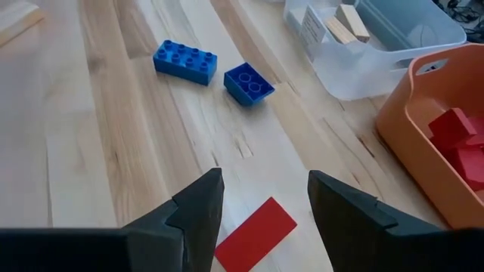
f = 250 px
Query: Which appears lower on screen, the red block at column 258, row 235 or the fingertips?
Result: The red block at column 258, row 235.
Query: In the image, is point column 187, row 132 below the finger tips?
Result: No.
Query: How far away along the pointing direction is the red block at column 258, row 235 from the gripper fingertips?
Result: 59 millimetres.
